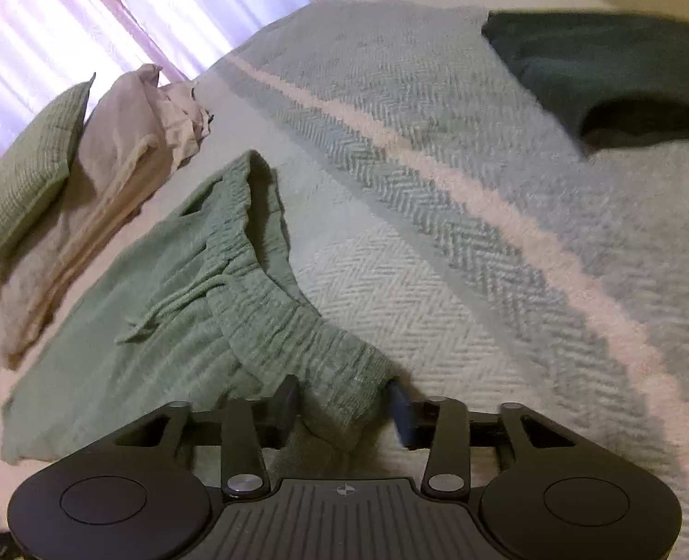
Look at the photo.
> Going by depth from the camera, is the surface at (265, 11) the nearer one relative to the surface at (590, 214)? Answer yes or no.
No
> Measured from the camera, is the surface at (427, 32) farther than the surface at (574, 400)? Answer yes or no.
Yes
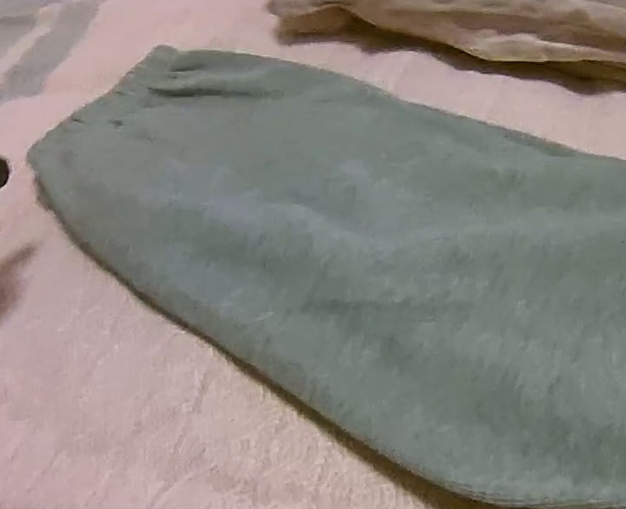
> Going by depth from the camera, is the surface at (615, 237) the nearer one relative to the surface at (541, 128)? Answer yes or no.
Yes
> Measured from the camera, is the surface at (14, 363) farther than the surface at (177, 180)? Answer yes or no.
No
